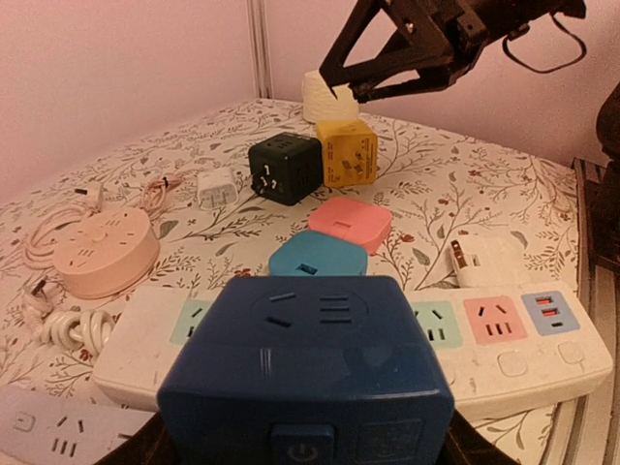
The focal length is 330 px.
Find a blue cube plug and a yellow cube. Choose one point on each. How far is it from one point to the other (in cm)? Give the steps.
Blue cube plug: at (311, 254), depth ≈ 24.5 cm
Yellow cube: at (350, 142), depth ≈ 33.3 cm
Gap in the image plane ≈ 11.6 cm
Depth gap = 33.3 - 24.5 = 8.8 cm
Total distance = √(gap in the image plane² + depth gap²) = √(11.6² + 8.8²) = 14.6 cm
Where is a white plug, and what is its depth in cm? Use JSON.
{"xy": [87, 438], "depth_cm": 11.5}
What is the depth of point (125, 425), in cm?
12.4
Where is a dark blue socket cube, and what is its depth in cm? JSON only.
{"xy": [300, 370], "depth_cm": 6.0}
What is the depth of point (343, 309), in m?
0.084
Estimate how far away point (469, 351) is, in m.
0.148
